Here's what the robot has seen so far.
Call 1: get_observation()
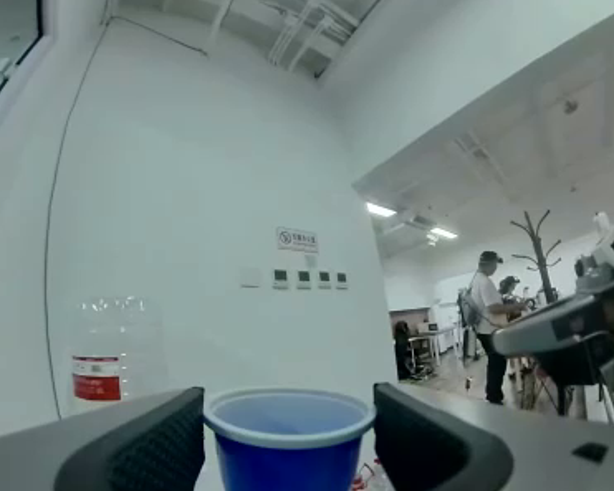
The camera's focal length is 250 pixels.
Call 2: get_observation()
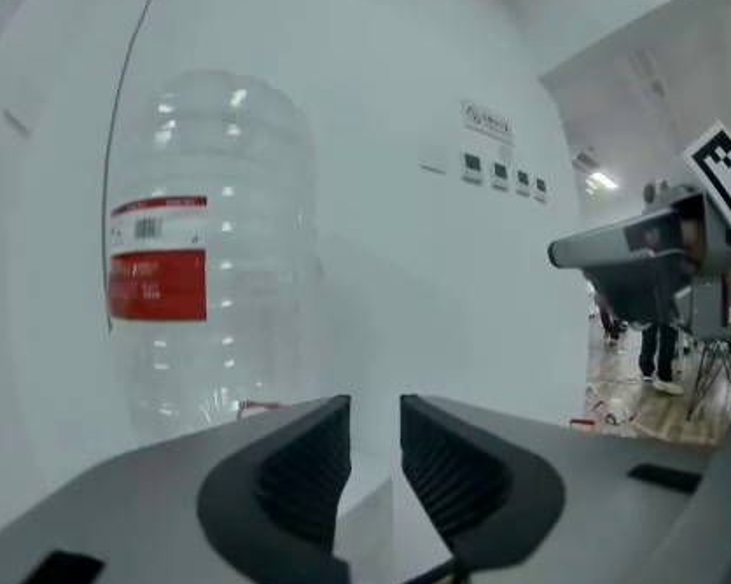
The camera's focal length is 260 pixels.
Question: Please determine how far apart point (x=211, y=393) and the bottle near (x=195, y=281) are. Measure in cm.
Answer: 9.8

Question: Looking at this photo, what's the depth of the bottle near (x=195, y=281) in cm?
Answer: 18.6

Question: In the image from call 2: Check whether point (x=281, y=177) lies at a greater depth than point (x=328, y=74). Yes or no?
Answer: no

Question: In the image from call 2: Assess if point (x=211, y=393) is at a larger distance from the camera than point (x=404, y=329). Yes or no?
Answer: no

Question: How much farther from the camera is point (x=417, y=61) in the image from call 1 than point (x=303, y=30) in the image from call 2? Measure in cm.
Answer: 90.3

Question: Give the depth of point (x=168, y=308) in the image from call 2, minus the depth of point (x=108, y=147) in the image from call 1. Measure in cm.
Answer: -66.1

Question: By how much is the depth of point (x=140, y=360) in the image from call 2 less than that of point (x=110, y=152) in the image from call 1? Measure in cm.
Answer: 65.6

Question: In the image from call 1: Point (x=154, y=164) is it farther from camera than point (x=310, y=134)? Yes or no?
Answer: no

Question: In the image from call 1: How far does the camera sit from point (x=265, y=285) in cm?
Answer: 108.6

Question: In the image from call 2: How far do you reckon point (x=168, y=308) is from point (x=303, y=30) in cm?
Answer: 79.0

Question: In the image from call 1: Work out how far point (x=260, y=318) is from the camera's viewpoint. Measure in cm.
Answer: 101.6

